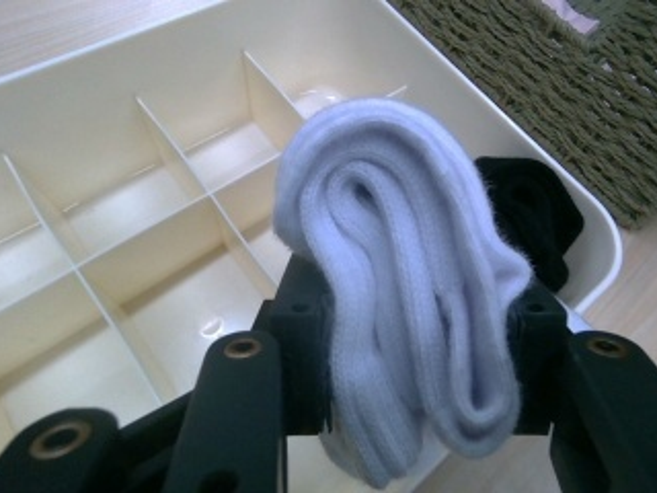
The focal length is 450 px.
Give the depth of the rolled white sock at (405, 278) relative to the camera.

8.0cm.

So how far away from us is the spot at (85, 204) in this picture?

23.1cm.

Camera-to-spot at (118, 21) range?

29.3cm.

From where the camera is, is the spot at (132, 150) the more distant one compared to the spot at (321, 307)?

Yes.

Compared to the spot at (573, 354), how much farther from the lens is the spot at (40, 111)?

12.1cm.

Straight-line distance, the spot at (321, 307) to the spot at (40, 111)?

17.1cm.

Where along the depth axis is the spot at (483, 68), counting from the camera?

28.6cm.

